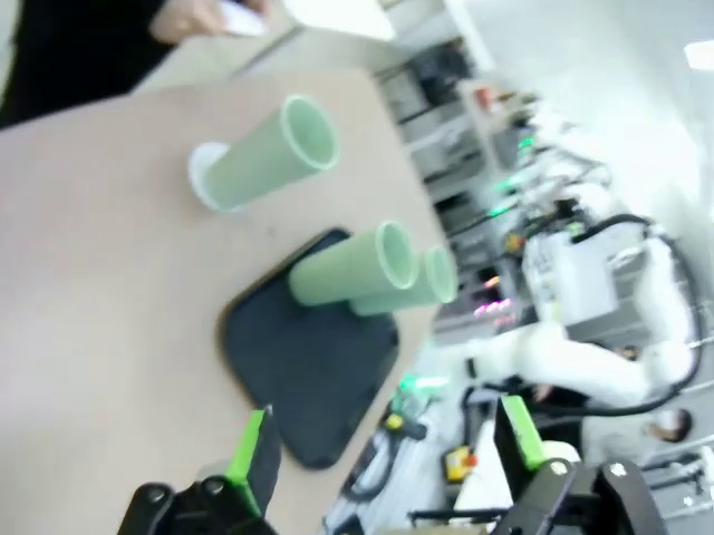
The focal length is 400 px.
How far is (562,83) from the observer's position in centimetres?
402.8

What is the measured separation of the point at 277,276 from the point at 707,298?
498.7 cm

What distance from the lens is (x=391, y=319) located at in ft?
2.458

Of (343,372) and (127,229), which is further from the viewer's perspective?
(343,372)

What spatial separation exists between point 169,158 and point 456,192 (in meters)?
1.971

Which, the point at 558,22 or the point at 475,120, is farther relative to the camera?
the point at 558,22

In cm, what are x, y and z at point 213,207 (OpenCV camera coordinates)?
(-17.9, -8.4, 48.6)

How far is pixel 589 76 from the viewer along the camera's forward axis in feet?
12.562

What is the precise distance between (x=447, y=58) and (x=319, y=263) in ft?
10.443

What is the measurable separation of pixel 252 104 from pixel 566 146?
6.820 feet

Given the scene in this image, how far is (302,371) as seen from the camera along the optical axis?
0.543 metres

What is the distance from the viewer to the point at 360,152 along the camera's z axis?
32.39 inches

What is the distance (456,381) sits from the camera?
99.6cm

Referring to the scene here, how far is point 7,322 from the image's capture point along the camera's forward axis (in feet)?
0.843

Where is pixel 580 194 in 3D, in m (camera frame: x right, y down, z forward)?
(0.525, -0.188, 0.842)

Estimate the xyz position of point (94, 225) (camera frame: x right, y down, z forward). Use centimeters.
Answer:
(-26.6, -5.0, 35.2)

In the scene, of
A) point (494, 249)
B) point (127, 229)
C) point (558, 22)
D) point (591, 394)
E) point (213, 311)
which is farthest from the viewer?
point (558, 22)

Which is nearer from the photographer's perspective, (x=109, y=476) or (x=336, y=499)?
(x=109, y=476)

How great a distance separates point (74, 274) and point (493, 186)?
8.189 ft

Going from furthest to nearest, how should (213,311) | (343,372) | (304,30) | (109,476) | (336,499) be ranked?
1. (304,30)
2. (336,499)
3. (343,372)
4. (213,311)
5. (109,476)

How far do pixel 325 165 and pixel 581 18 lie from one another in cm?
500.6

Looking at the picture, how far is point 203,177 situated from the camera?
0.482 m

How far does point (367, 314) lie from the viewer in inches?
26.67
